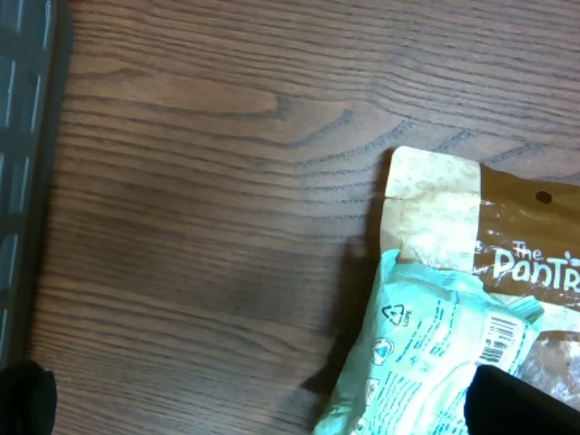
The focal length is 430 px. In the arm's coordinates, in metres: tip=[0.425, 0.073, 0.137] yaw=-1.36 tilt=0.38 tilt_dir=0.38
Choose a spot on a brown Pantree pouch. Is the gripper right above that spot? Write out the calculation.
Brown Pantree pouch: pixel (558, 242)
Spot straight below the gripper: (266, 274)
Gap right in the picture ≈ 0.136 m
Gap up in the picture ≈ 0.023 m
Picture right, in the arm's axes = (cos(yaw), sin(yaw)) = (cos(-1.36), sin(-1.36)) = (0.209, -0.978)
Picture up, in the arm's axes = (-sin(yaw), cos(yaw)) = (0.978, 0.209)
Move = gap right × picture right + gap up × picture up = 0.136 × (0.209, -0.978) + 0.023 × (0.978, 0.209) = (0.051, -0.128) m
New position = tip + move = (0.425, 0.073) + (0.051, -0.128) = (0.476, -0.055) m
Distance to move = √(0.051² + (-0.128)²) = 0.138 m
Lined up (within 0.02 m)? 0.138 ≥ 0.02, so no
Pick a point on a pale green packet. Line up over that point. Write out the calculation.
Pale green packet: pixel (439, 331)
Spot straight below the gripper: (266, 274)
Gap right in the picture ≈ 0.076 m
Gap up in the picture ≈ -0.013 m
Picture right, in the arm's axes = (cos(yaw), sin(yaw)) = (cos(-1.36), sin(-1.36)) = (0.209, -0.978)
Picture up, in the arm's axes = (-sin(yaw), cos(yaw)) = (0.978, 0.209)
Move = gap right × picture right + gap up × picture up = 0.076 × (0.209, -0.978) + (-0.013) × (0.978, 0.209) = (0.003, -0.077) m
New position = tip + move = (0.425, 0.073) + (0.003, -0.077) = (0.428, -0.004) m
Distance to move = √(0.003² + (-0.077)²) = 0.077 m
Lined up before the move (within 0.02 m)? 0.077 ≥ 0.02, so no
